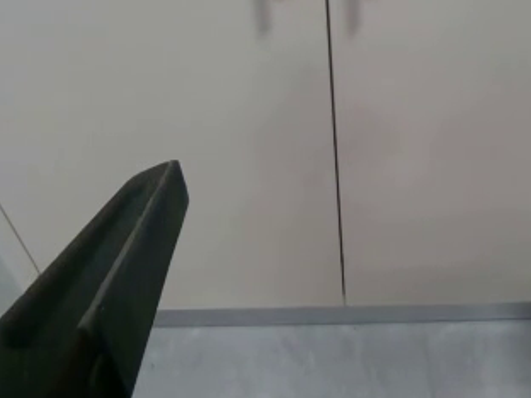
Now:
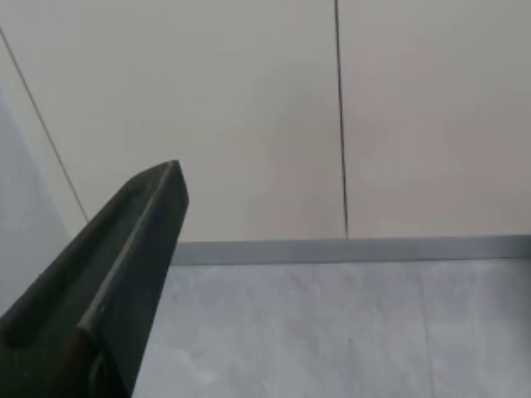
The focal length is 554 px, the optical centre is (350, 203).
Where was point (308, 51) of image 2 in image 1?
[298, 108]
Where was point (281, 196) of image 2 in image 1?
[269, 262]
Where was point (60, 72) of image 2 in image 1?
[4, 132]
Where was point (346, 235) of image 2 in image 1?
[344, 303]
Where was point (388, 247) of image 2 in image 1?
[391, 308]
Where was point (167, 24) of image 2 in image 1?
[128, 78]
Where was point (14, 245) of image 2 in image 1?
out of view
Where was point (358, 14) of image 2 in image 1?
[357, 66]
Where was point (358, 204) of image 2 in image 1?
[357, 271]
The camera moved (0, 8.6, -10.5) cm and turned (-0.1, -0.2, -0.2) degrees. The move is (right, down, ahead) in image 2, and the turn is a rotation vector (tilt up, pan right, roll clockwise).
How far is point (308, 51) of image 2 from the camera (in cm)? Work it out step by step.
Same point in image 1: (298, 108)
Lens distortion: small
Without the rotation = (298, 108) rotated by (0.1, 0.2, 0.2) degrees = (300, 107)
Disparity in y = 107 − 51 = 56 px
Pixels from centre = 107 − 203 = -96 px
Depth = (focal length × move down − pixels from centre × move ahead) ÷ disparity = (554 × 8.6 − (-96) × (-10.5)) ÷ 56 = (4764.4 − 1008) ÷ 56 = 3756.4 ÷ 56 = 67.1 cm
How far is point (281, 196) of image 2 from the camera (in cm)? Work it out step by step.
Same point in image 1: (269, 262)
Lens distortion: small
Without the rotation = (269, 262) rotated by (0.1, 0.2, 0.2) degrees = (271, 261)
Disparity in y = 261 − 196 = 65 px
Pixels from centre = 261 − 203 = 58 px
Depth = (focal length × move down − pixels from centre × move ahead) ÷ disparity = (554 × 8.6 − 58 × (-10.5)) ÷ 65 = (4764.4 − (-609)) ÷ 65 = 5373.4 ÷ 65 = 82.7 cm
